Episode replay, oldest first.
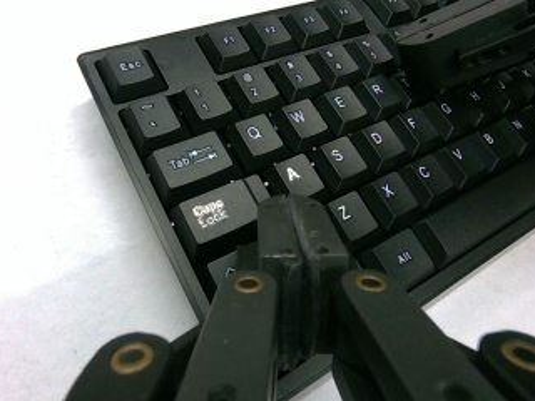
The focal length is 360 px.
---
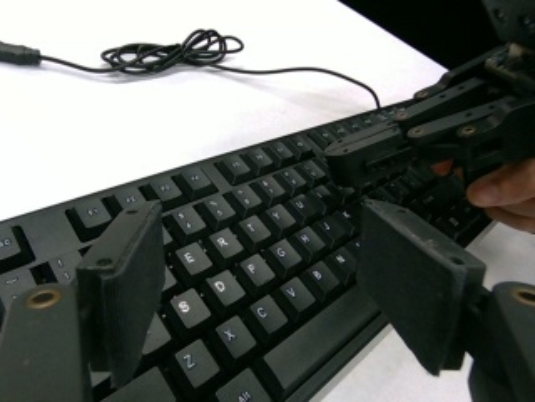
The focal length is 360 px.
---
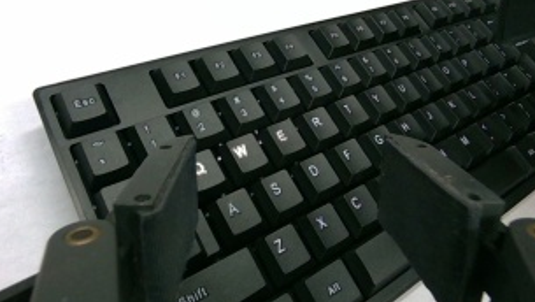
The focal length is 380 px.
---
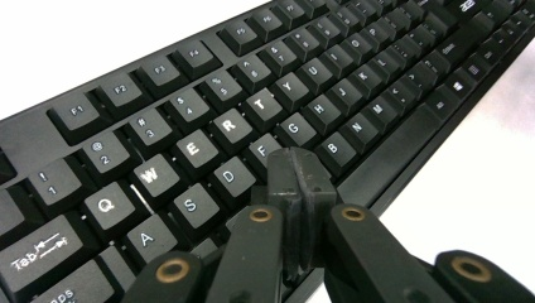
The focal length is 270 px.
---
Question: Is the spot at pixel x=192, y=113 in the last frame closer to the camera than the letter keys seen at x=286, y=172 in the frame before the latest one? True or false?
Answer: True.

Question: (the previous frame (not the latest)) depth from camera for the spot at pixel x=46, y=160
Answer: Roughly 0.144 meters.

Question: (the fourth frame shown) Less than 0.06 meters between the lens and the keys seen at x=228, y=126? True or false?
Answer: False.

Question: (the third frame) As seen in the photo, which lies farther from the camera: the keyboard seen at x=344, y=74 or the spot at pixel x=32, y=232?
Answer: The keyboard seen at x=344, y=74.

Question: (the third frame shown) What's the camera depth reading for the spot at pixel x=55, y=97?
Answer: Roughly 0.135 meters.

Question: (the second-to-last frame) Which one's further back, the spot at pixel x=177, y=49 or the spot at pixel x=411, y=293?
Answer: The spot at pixel x=177, y=49.

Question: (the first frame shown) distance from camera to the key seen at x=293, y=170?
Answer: Roughly 0.119 meters.

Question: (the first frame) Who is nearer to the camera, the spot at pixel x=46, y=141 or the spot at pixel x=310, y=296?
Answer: The spot at pixel x=310, y=296.

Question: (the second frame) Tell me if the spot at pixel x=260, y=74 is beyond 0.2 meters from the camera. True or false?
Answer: True.

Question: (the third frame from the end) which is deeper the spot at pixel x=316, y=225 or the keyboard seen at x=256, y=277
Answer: The spot at pixel x=316, y=225.

